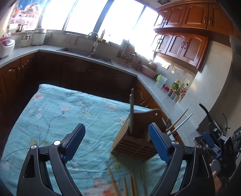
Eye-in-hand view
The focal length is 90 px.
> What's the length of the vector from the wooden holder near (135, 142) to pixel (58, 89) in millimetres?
423
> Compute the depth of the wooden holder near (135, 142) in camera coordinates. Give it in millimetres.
224
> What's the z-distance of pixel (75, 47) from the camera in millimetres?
1297
